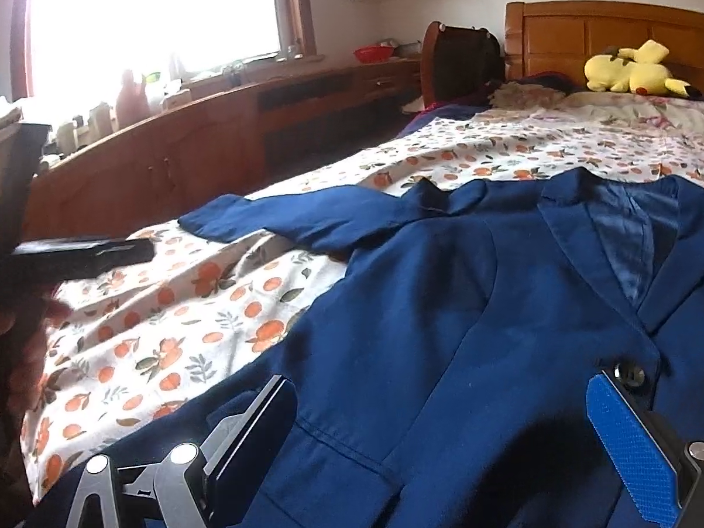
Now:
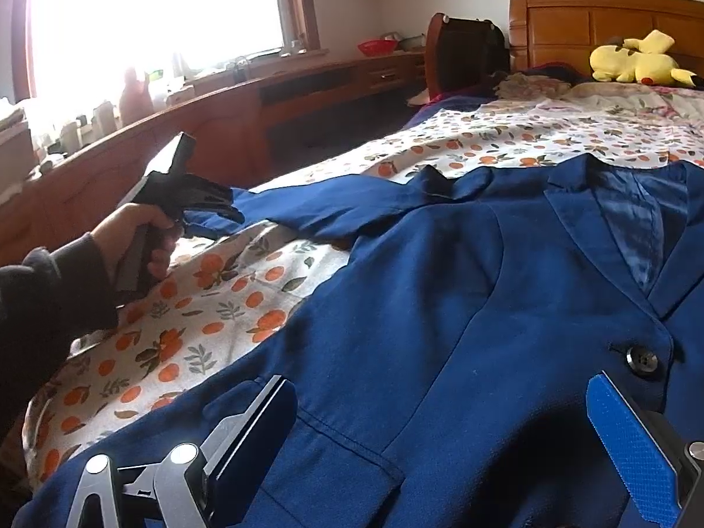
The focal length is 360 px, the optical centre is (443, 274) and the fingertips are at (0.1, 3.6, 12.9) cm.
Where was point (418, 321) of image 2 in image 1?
[416, 335]
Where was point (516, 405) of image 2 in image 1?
[510, 418]
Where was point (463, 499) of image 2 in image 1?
[460, 506]
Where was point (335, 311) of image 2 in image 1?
[333, 324]
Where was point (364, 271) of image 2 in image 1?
[362, 285]
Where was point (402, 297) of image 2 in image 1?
[400, 311]
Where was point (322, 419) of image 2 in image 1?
[324, 429]
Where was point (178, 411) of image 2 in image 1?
[181, 420]
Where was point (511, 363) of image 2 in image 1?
[505, 378]
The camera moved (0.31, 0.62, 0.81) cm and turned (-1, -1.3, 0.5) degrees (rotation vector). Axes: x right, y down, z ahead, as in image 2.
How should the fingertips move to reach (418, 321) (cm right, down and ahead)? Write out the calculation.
Match in image 1: (416, 335)
Lens distortion: small
With the camera's turn undone = (416, 335) rotated by (1, 1.3, -0.5) degrees = (425, 329)
Disparity in y = 329 - 321 = 8 px, too small to triangulate
Estimated depth ≈ 22.3 cm
Right of the camera = (x - centre x) * depth / focal length = (418 - 443) * 22.3 / 360 = -1.5 cm
Down from the camera = (y - centre y) * depth / focal length = (321 - 274) * 22.3 / 360 = 2.9 cm
Offset = (right, down, depth) - fingertips = (-1.5, 2.9, 22.3) - (0.1, 3.6, 12.9) = (-1.6, -0.7, 9.4) cm
Between the fingers? no
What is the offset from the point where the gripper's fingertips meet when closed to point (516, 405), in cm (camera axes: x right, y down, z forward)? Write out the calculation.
Match in image 1: (510, 418)
Lens distortion: small
With the camera's turn undone = (510, 418) rotated by (1, 1.3, -0.5) degrees = (519, 411)
Disparity in y = 411 - 405 = 6 px, too small to triangulate
Estimated depth ≈ 14.6 cm
Right of the camera ≈ 3.2 cm
Down from the camera ≈ 5.7 cm
Offset = (right, down, depth) - fingertips = (3.2, 5.7, 14.6) - (0.1, 3.6, 12.9) = (3.1, 2.1, 1.7) cm
Between the fingers? no
